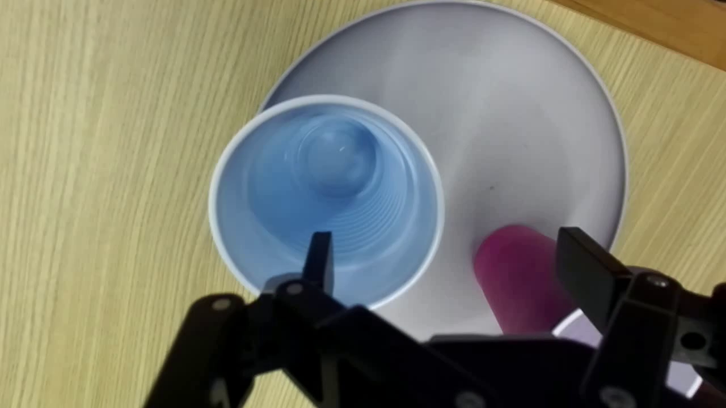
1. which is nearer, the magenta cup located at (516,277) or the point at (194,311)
the point at (194,311)
